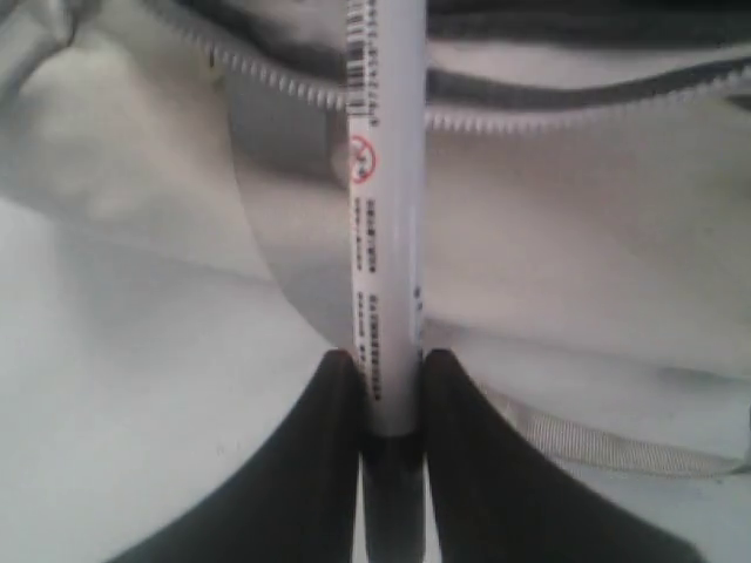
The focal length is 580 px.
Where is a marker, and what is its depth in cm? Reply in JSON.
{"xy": [384, 28], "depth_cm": 10.2}
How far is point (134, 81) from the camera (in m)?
0.231
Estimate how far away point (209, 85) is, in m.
0.230
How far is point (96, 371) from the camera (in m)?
0.257
